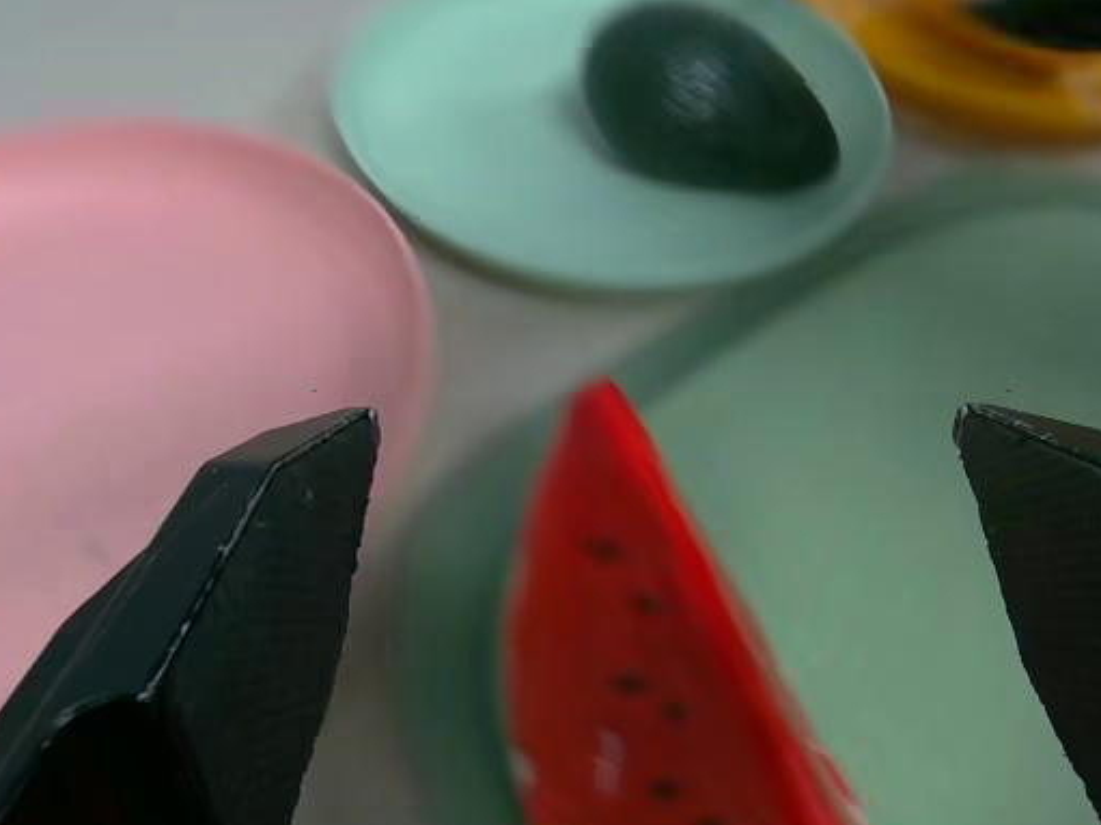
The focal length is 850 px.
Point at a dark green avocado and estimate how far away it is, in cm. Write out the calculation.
Pixel: (694, 100)
Opposite edges: (584, 82), (822, 108)
Span in the image = sqrt((822 - 584)^2 + (108 - 82)^2) = 239 px
Real span: about 8.2 cm
Distance = focal length * real span / span in the image = 850 * 8.2 / 239 = 29.2 cm
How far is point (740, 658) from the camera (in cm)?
12.1
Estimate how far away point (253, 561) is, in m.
0.07
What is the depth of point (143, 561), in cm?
6.5
